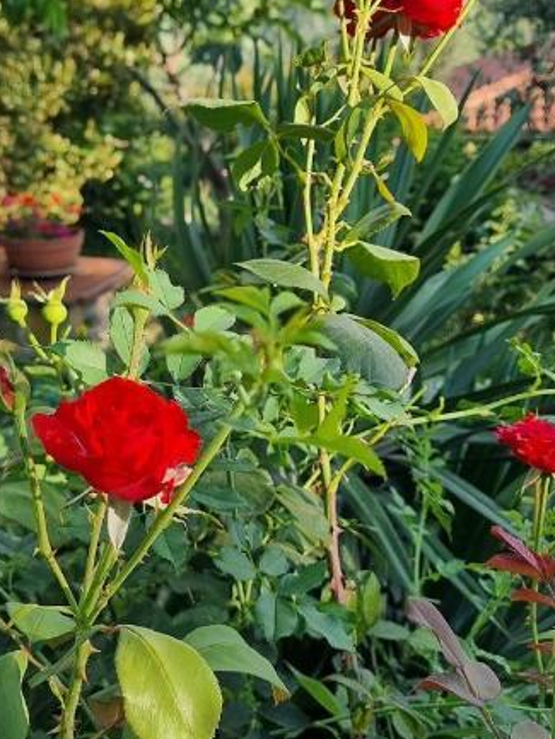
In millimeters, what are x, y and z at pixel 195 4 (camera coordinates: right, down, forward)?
(-358, -1600, 4671)

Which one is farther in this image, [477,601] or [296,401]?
[477,601]

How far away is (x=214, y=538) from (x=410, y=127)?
44 centimetres

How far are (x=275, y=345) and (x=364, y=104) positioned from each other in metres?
0.44

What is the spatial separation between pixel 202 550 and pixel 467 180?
4.24ft

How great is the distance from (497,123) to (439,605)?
3.59 metres

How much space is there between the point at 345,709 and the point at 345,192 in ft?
1.39

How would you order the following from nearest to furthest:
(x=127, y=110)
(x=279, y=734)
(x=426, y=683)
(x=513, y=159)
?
1. (x=426, y=683)
2. (x=279, y=734)
3. (x=513, y=159)
4. (x=127, y=110)

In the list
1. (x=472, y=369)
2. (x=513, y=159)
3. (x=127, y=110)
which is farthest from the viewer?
(x=127, y=110)

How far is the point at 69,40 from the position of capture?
14.6ft

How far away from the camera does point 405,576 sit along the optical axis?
1221 millimetres

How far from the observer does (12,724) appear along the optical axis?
58 cm

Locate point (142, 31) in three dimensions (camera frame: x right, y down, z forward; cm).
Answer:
(-59, -148, 464)

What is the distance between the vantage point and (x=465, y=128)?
160 inches

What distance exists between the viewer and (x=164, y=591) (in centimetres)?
111

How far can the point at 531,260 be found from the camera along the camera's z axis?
152 inches

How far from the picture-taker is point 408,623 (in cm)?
143

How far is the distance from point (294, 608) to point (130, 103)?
4.36m

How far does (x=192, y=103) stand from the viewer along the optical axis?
74 cm

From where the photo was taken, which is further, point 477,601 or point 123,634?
point 477,601

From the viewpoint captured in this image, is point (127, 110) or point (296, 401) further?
point (127, 110)

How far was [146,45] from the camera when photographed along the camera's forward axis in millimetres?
4720

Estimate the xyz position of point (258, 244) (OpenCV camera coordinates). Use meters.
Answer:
(-0.04, -0.23, 1.97)
